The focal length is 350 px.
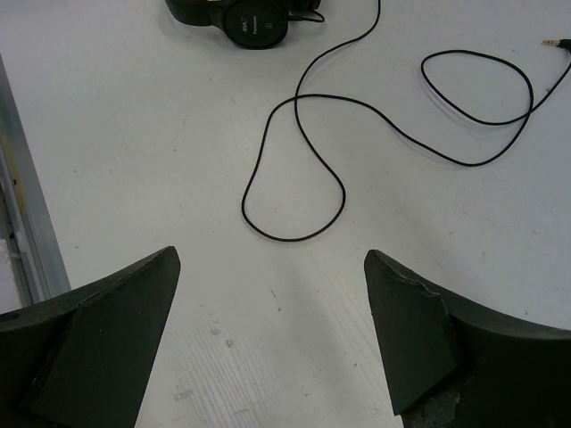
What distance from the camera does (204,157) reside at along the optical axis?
0.339 m

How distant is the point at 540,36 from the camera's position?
35.5 centimetres

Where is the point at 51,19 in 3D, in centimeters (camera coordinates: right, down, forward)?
(-28.3, -24.1, 41.7)

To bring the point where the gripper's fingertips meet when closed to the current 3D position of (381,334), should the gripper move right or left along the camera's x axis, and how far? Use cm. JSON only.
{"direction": "right", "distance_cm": 4.1}

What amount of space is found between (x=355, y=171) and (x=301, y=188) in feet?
0.173

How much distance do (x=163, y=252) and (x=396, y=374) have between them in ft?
0.308

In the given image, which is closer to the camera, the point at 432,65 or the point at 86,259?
the point at 86,259

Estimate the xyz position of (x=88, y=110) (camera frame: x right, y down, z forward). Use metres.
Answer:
(-0.210, -0.116, 0.368)

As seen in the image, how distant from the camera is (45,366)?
0.224ft

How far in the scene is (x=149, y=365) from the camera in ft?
0.392

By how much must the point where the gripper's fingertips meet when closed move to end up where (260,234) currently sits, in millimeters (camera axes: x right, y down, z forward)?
(-16, -3, 159)

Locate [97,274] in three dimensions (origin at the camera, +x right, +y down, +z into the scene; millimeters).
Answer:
(-167, 49, 308)

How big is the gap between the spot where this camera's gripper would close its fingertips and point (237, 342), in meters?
0.158

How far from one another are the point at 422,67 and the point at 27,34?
17.89 inches

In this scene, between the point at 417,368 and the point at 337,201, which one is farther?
the point at 337,201

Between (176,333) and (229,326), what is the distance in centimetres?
4.5

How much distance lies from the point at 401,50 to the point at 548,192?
19.8cm

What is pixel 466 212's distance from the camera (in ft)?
0.988

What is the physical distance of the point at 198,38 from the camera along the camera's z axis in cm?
38.9

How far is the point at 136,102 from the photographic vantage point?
0.367m

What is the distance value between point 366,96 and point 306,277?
0.625 feet

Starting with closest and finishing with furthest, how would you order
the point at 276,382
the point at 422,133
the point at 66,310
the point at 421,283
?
the point at 66,310 → the point at 421,283 → the point at 276,382 → the point at 422,133

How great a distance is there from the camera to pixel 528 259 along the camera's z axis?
0.284 metres

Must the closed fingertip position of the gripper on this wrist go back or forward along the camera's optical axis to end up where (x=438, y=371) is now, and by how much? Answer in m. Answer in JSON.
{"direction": "back", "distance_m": 0.069}

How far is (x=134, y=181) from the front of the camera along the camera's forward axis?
33.5 centimetres

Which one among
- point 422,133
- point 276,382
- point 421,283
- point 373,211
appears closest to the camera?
point 421,283
